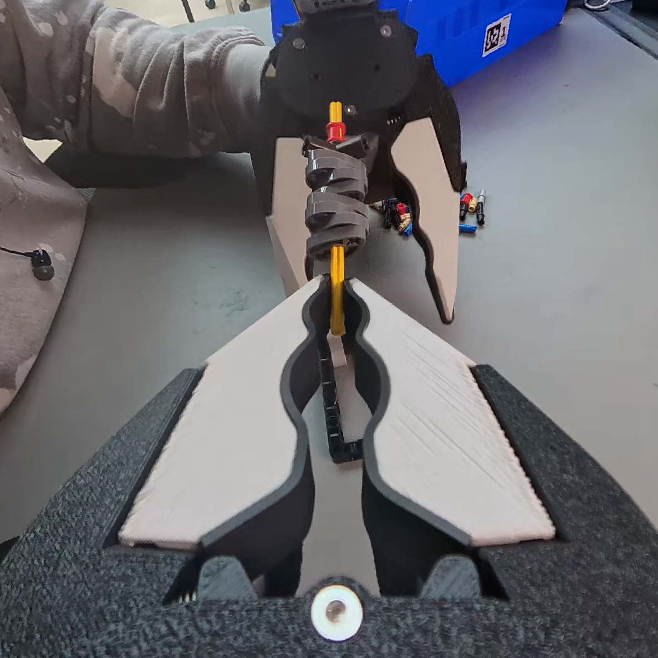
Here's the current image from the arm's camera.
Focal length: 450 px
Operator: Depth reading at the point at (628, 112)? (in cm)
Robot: Looks like 38.7 cm.
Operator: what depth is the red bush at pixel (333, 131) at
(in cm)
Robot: The camera is 15.7 cm from the red bush at pixel (333, 131).
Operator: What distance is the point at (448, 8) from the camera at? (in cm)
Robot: Estimated at 39.4 cm.
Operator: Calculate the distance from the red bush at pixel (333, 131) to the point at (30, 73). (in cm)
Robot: It's about 34.7 cm.
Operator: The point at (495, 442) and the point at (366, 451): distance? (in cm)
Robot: The distance is about 2.3 cm.
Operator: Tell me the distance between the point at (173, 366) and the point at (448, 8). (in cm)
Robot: They're about 38.8 cm apart.
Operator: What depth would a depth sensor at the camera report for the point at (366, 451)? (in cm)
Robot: Its depth is about 7.7 cm.
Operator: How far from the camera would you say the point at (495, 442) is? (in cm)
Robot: Depth: 7.8 cm.
